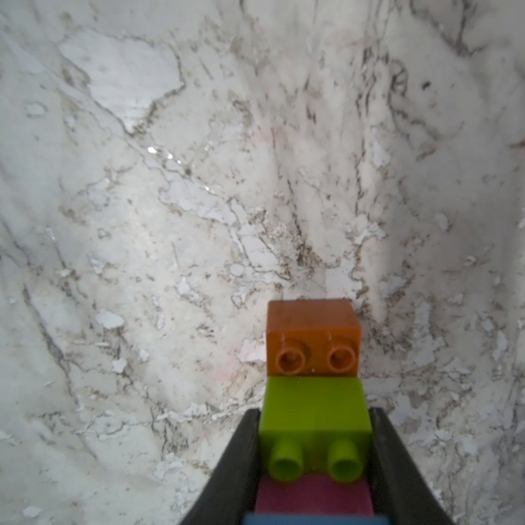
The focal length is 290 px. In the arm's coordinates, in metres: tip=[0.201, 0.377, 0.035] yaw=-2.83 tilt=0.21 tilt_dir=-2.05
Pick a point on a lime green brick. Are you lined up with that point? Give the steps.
Lime green brick: at (315, 427)
Spot straight below the gripper: (309, 429)
Offset right in the picture ≈ -0.001 m
Offset up in the picture ≈ 0.013 m
Picture right, in the arm's axes = (cos(yaw), sin(yaw)) = (cos(-2.83), sin(-2.83)) = (-0.952, -0.307)
Picture up, in the arm's axes = (-sin(yaw), cos(yaw)) = (0.307, -0.952)
Move = offset right * picture right + offset up * picture up = -0.001 * (-0.952, -0.307) + 0.013 * (0.307, -0.952) = (0.005, -0.012) m
Target = tip + move = (0.201, 0.377) + (0.005, -0.012) = (0.206, 0.365) m
Distance to move = sqrt(0.005^2 + (-0.012)^2) = 0.013 m
Lined up (within 0.02 m)? 0.013 < 0.02, so yes
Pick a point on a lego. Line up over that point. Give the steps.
Lego: at (312, 327)
Spot straight below the gripper: (309, 429)
Offset right in the picture ≈ 0.002 m
Offset up in the picture ≈ 0.029 m
Picture right, in the arm's axes = (cos(yaw), sin(yaw)) = (cos(-2.83), sin(-2.83)) = (-0.952, -0.307)
Picture up, in the arm's axes = (-sin(yaw), cos(yaw)) = (0.307, -0.952)
Move = offset right * picture right + offset up * picture up = 0.002 * (-0.952, -0.307) + 0.029 * (0.307, -0.952) = (0.007, -0.028) m
Target = tip + move = (0.201, 0.377) + (0.007, -0.028) = (0.208, 0.349) m
Distance to move = sqrt(0.007^2 + (-0.028)^2) = 0.029 m
Lined up before moving (within 0.02 m)? 0.029 >= 0.02, so no
